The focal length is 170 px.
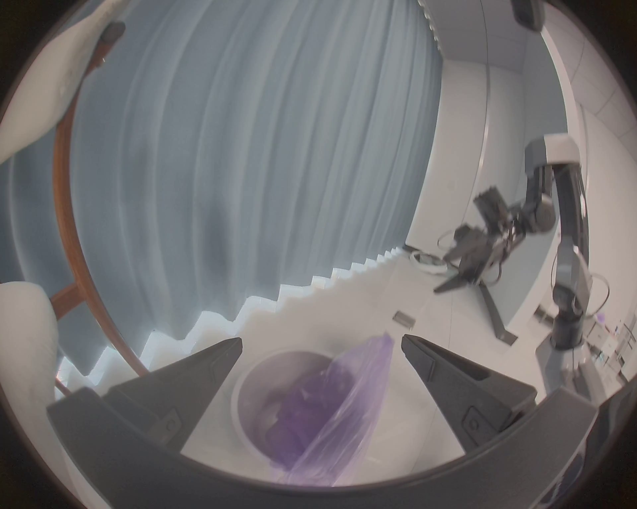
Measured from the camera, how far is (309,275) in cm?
86.6

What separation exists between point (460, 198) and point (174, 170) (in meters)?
2.33

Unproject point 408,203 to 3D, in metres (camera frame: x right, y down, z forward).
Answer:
(0.870, -0.504, 1.517)

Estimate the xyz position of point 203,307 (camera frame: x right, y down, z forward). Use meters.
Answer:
(-0.428, 0.196, 0.557)

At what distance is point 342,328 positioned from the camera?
28.37 inches

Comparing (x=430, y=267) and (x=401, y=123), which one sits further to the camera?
(x=430, y=267)

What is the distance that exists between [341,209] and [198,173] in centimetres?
64.6

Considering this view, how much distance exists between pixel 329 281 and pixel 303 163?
2.355 feet

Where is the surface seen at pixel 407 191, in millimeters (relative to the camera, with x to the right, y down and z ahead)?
(797, -575, 1383)

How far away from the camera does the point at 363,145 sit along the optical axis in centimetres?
72.9

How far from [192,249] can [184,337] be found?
296 mm

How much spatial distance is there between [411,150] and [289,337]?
1.52 metres

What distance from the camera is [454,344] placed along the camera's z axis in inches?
27.31

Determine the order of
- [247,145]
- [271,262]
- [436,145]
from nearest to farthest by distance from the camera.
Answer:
[247,145], [271,262], [436,145]

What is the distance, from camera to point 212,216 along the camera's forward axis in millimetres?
426

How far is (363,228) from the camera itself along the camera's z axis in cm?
108.0

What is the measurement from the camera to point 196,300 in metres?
0.50

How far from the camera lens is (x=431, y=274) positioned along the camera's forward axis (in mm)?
1574

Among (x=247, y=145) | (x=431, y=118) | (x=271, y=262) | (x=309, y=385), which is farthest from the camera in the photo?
(x=431, y=118)

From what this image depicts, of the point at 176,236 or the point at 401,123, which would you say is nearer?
the point at 176,236

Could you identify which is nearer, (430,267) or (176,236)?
(176,236)

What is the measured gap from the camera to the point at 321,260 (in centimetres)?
92.1

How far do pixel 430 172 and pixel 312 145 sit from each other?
5.878 feet
